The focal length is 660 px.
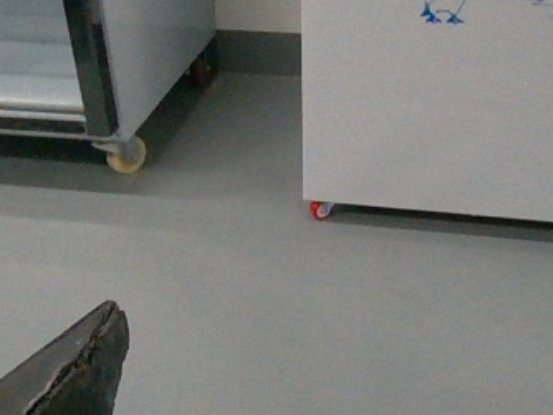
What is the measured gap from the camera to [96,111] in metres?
0.93

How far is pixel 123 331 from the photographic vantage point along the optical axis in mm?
103

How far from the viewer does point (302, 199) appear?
1.02m

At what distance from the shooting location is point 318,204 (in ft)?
3.23

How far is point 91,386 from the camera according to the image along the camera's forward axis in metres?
0.09
